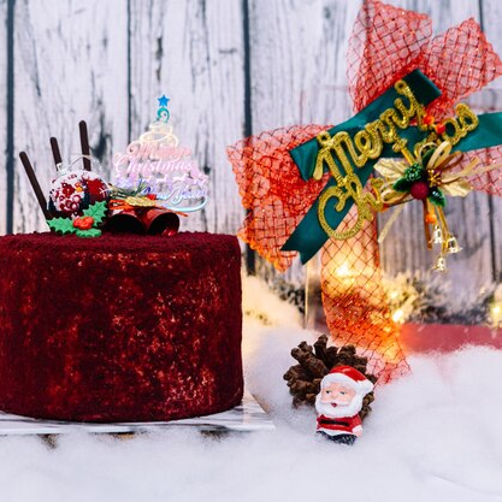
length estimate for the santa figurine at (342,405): 4.7 cm
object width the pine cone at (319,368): 6.0 cm
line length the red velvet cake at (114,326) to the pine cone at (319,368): 14.5 cm
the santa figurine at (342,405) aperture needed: 2.7 cm
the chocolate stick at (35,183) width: 0.5 cm
